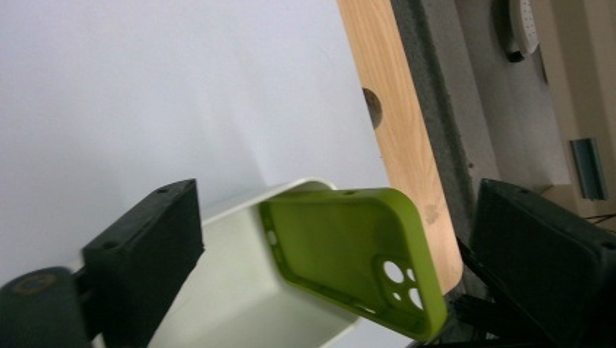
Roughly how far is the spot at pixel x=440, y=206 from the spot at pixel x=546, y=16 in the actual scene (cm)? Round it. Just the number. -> 103
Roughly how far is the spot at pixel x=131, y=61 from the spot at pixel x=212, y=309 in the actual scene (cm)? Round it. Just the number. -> 19
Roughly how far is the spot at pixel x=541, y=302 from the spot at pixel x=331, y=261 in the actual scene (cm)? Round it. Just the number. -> 14
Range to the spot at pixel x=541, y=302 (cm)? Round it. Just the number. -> 7
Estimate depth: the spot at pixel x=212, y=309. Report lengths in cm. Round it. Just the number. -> 24
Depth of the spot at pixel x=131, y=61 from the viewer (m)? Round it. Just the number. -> 0.23
